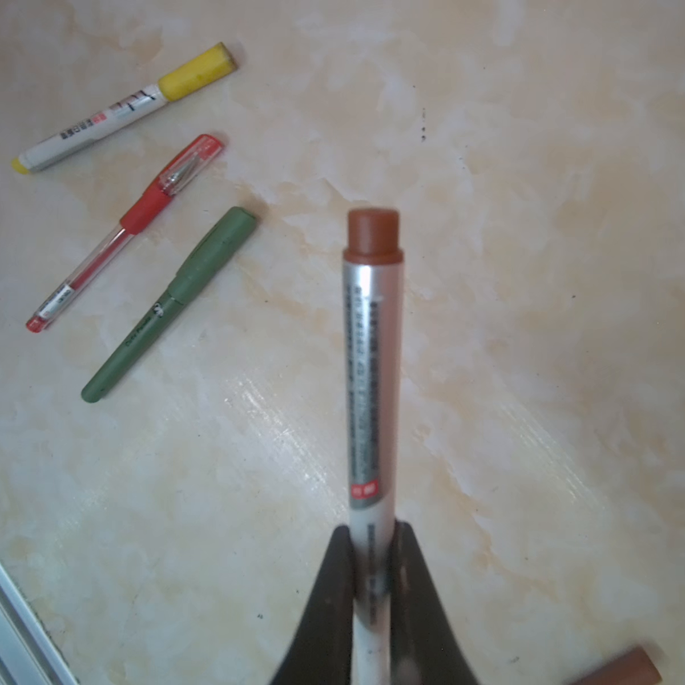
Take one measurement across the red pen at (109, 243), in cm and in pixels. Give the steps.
Physical span ≈ 15.1 cm
Endpoints: (27, 328), (214, 137)
Span in pixels = √((214 - 27)² + (328 - 137)²) = 267 px
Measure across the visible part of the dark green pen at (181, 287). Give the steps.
Physical span ≈ 13.7 cm
Endpoints: (83, 399), (248, 212)
Span in pixels = √((248 - 83)² + (399 - 212)²) = 249 px
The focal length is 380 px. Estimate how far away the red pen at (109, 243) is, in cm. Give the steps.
Distance = focal length · physical span / span in pixels = 380 · 15.1 / 267 = 21.5 cm
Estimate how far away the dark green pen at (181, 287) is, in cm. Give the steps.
Distance = focal length · physical span / span in pixels = 380 · 13.7 / 249 = 20.9 cm
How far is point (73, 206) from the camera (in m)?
0.223
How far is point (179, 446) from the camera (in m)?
0.213
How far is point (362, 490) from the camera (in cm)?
7.9
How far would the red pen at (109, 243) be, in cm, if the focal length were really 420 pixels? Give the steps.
Distance = focal length · physical span / span in pixels = 420 · 15.1 / 267 = 23.8 cm
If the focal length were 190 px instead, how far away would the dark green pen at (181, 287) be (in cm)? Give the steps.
Distance = focal length · physical span / span in pixels = 190 · 13.7 / 249 = 10.5 cm
